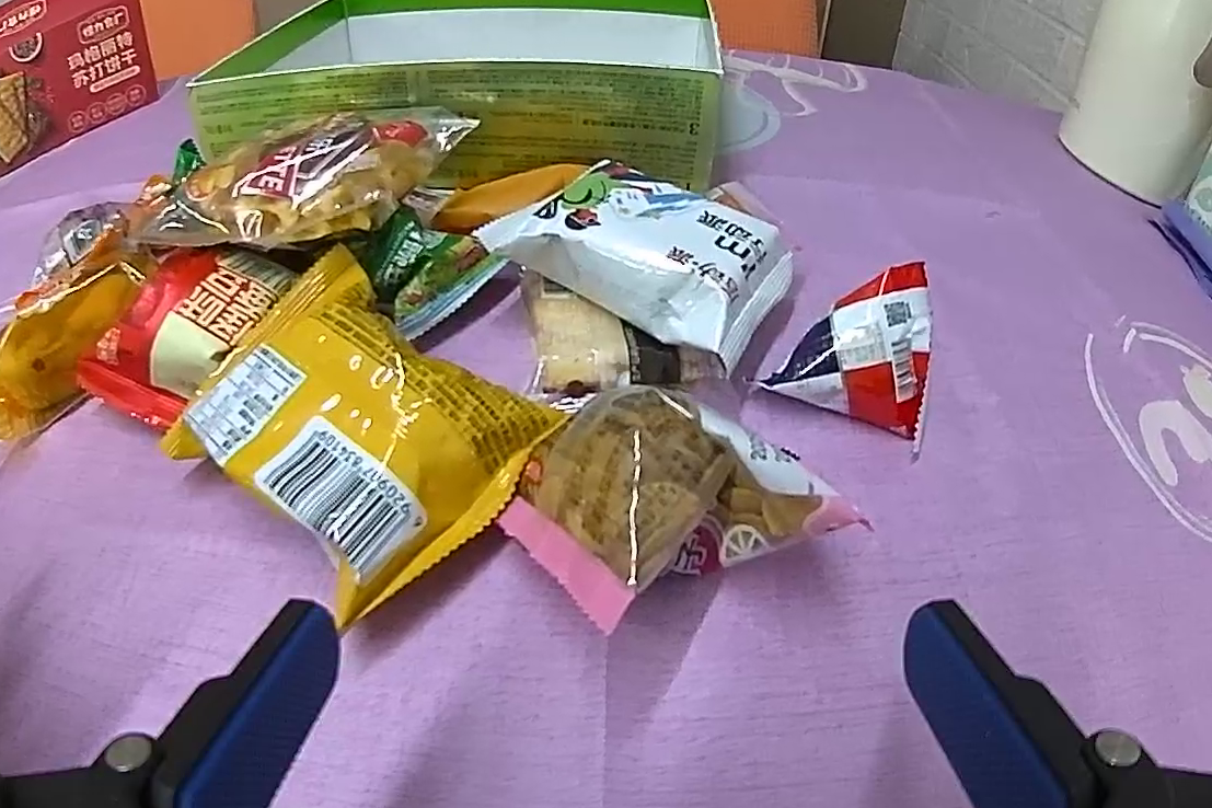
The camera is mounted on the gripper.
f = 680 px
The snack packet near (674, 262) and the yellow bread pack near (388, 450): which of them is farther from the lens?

the snack packet

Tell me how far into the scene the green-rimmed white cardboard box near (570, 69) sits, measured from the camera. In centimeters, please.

26.6 cm

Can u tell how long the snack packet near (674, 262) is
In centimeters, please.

8.3 cm

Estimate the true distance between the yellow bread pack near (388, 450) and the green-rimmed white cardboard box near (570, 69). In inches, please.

7.6 in

